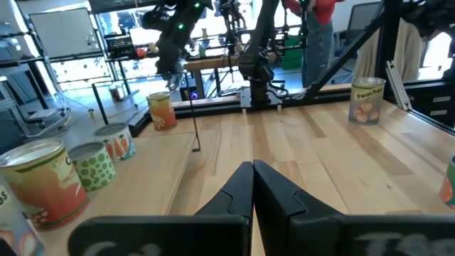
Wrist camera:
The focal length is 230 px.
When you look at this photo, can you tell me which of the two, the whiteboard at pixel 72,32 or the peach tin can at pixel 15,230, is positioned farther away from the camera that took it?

I'd go with the whiteboard.

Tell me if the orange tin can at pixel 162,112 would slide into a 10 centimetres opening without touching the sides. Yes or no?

yes

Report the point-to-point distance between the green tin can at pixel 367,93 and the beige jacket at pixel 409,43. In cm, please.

Somewhere around 193.6 centimetres.

